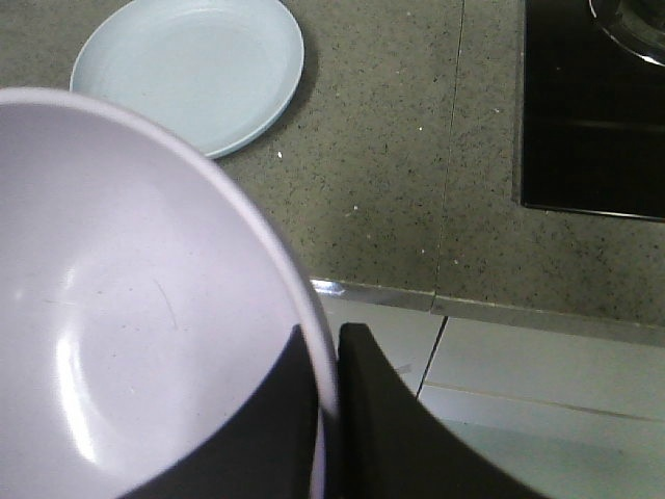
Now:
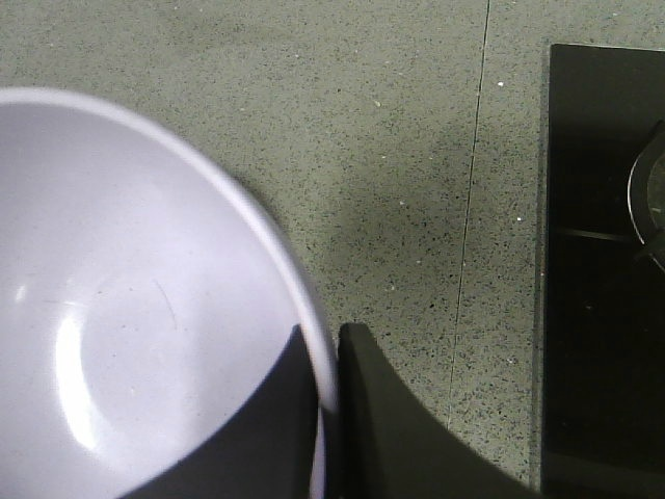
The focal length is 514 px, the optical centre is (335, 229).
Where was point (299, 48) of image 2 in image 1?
out of view
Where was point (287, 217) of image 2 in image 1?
[314, 30]
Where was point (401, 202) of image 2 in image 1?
[408, 13]
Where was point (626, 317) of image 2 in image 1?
[587, 72]
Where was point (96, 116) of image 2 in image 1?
moved
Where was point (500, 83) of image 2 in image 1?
out of view
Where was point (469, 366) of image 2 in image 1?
[465, 114]
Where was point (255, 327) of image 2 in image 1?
moved
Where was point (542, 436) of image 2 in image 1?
[522, 150]
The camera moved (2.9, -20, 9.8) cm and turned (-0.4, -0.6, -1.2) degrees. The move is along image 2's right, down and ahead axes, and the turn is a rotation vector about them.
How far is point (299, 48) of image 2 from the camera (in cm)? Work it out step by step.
In image 1: out of view, so can't triangulate
Estimated depth ≈ 52.9 cm
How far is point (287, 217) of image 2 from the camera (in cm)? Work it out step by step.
In image 1: (314, 30)
Lens distortion: small
With the camera's turn undone = (314, 30) rotated by (0.4, 0.6, 1.2) degrees = (324, 26)
Disparity in y = 26 - 217 = -191 px
Pixels from centre = 26 - 229 = -203 px
Depth = (focal length × move down - pixels from centre × move ahead) / disparity = (514 × (-20) - (-203) × 9.8) / (-191) = (-10280 - (-1989.4)) / (-191) = -8290.6 / (-191) = 43.4 cm
